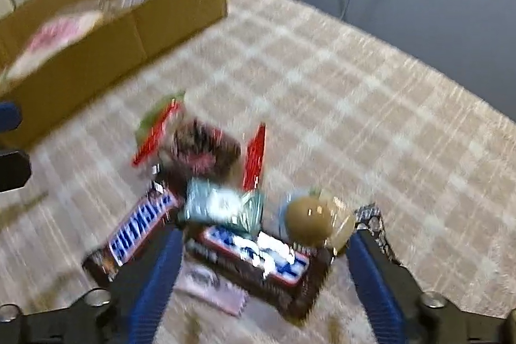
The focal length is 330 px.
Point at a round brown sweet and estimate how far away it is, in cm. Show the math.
Position in the image: (308, 218)
Edges: (284, 220), (333, 220)
Apparent size = 333 - 284 = 49 px
Physical size ≈ 2.7 cm
Distance from the camera = focal length × physical size / apparent size = 330 × 2.7 / 49 = 18.2 cm
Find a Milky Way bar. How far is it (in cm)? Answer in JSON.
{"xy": [279, 274], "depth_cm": 15.6}
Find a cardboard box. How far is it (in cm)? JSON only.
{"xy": [189, 2], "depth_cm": 27.1}
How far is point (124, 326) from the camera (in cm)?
6.3
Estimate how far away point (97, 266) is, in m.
0.17
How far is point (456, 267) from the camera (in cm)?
16.4
